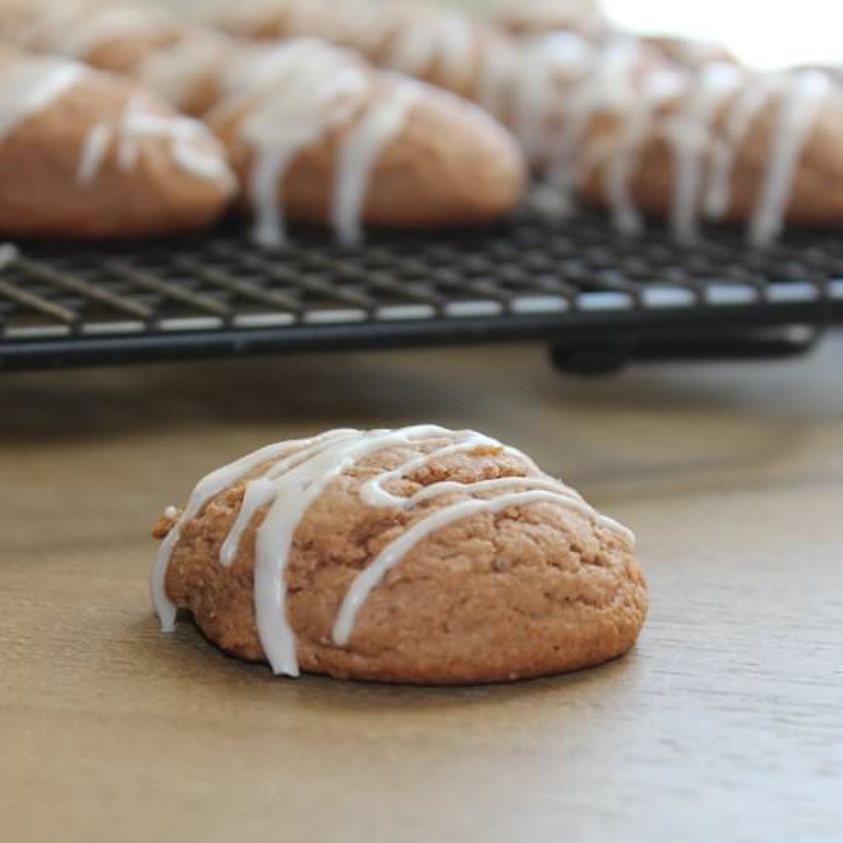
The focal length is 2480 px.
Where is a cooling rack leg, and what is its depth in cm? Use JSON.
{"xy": [685, 350], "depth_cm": 47.9}
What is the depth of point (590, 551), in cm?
29.7
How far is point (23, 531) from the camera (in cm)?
34.4
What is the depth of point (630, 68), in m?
0.575
